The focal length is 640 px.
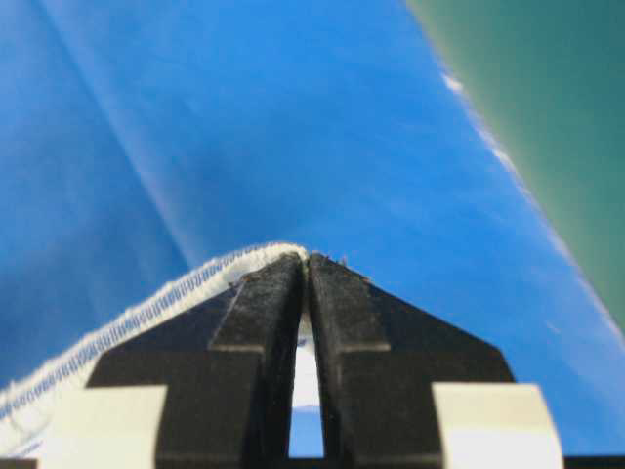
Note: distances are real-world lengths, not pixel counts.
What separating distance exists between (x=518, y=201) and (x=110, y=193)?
208 mm

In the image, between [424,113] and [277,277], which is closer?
[277,277]

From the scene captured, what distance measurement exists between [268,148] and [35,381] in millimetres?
155

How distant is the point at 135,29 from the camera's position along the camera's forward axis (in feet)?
1.087

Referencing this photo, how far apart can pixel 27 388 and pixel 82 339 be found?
0.030 m

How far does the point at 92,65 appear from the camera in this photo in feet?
1.060

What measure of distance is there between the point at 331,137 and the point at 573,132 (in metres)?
0.136

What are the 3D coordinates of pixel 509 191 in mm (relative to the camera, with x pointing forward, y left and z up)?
(336, -106, 28)

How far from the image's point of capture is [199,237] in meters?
0.307

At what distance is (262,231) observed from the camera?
1.025 feet

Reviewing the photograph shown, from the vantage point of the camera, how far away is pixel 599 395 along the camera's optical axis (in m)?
0.314

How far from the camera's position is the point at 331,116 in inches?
13.15

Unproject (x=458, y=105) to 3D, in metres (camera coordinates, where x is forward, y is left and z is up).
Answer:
(0.346, -0.082, 0.076)

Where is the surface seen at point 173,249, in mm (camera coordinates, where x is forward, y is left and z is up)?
(304, 65, -3)

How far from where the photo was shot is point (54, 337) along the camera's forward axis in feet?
0.939

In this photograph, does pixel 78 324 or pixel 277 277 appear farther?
pixel 78 324

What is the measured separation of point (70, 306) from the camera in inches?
11.45

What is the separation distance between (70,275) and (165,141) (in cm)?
8.0

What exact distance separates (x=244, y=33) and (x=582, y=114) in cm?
19.2

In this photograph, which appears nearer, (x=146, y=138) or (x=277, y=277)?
(x=277, y=277)

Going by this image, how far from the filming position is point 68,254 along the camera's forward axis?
0.973ft
